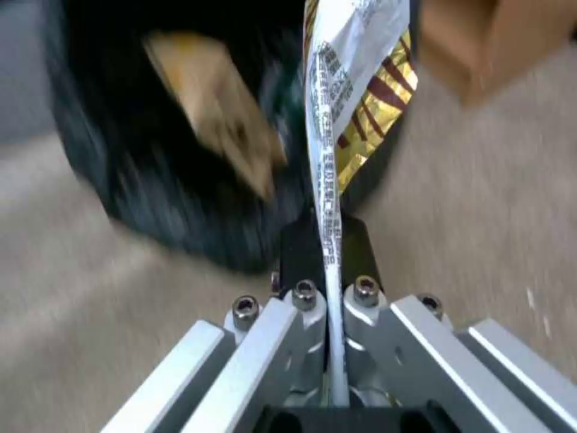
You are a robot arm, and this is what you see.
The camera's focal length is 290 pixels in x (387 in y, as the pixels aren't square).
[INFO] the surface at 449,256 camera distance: 44.5 cm.
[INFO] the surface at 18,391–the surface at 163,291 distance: 20.4 cm.
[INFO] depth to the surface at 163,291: 45.0 cm.
